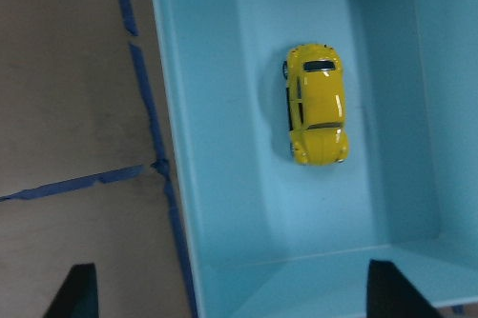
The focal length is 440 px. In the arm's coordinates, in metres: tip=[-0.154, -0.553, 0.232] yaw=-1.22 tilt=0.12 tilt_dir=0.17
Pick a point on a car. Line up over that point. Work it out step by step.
Car: pixel (312, 69)
Spot straight below the gripper: (205, 183)
Offset right in the picture: about 0.087 m
Offset up in the picture: about 0.097 m
Picture right, in the arm's axes = (cos(yaw), sin(yaw)) = (cos(-1.22), sin(-1.22)) = (0.344, -0.939)
Picture up, in the arm's axes = (-sin(yaw), cos(yaw)) = (0.939, 0.344)
Move = offset right * picture right + offset up * picture up = 0.087 * (0.344, -0.939) + 0.097 * (0.939, 0.344) = (0.121, -0.048) m
New position = tip + move = (-0.154, -0.553) + (0.121, -0.048) = (-0.033, -0.601) m
Length of the move = sqrt(0.121^2 + (-0.048)^2) = 0.130 m
Lined up already (within 0.02 m)? 0.130 >= 0.02, so no
